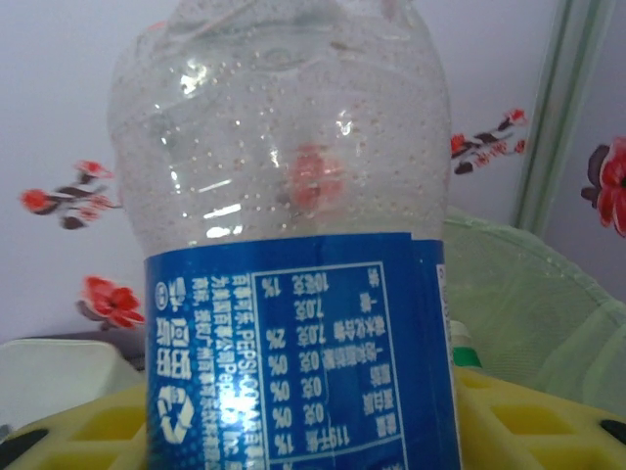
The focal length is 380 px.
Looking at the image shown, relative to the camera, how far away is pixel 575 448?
0.181 feet

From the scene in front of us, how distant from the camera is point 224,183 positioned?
0.212 feet

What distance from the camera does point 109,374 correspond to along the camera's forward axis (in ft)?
1.566

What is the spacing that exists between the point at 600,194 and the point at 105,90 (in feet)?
1.686

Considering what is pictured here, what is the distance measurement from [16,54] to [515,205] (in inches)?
22.97

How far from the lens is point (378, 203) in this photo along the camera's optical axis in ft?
0.216

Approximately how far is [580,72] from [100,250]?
1.884 feet

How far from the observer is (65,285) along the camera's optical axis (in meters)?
0.502

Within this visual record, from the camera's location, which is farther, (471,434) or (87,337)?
(87,337)

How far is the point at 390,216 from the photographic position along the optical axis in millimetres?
66

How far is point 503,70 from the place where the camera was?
399 millimetres

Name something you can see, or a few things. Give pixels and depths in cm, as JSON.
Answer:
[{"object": "held bottle", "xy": [294, 196], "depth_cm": 6.3}]

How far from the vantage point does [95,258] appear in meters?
0.480

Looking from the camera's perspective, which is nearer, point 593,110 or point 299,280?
point 299,280

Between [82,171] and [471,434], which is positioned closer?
[471,434]

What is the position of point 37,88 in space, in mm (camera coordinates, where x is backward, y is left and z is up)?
(-346, 255, 135)

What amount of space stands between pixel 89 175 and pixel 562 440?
461mm

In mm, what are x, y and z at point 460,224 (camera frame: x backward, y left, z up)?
(-287, -109, 8)
